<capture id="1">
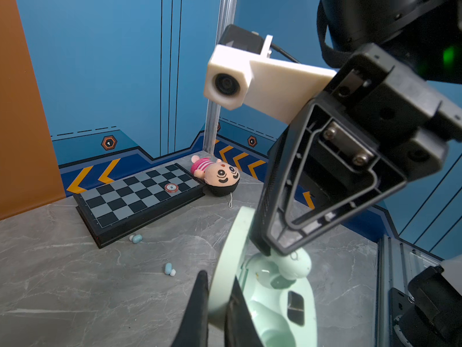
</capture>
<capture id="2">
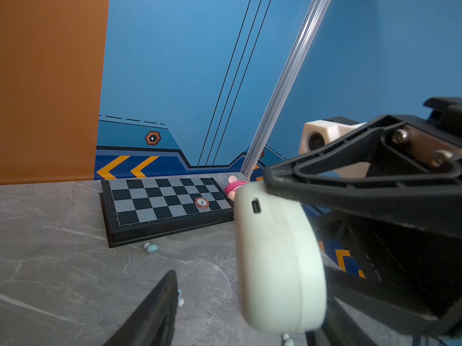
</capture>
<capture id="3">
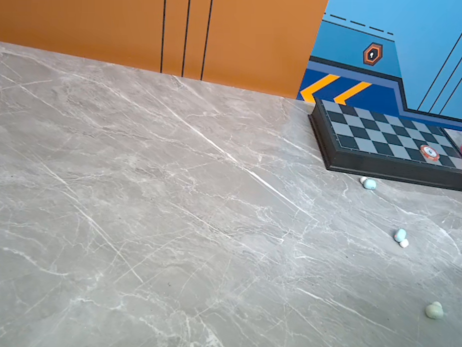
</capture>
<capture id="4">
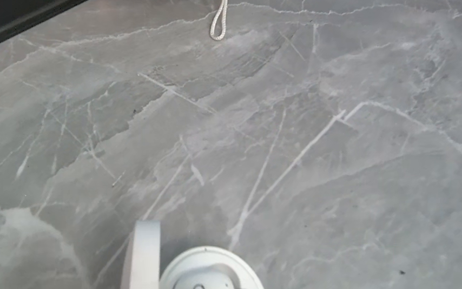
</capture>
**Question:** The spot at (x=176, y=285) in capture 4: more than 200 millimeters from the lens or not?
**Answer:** no

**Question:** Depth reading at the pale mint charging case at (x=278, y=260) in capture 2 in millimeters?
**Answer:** about 61 millimeters

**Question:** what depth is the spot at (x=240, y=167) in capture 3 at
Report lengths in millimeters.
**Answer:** about 506 millimeters

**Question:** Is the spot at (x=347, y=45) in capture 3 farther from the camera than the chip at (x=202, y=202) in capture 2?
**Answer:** yes

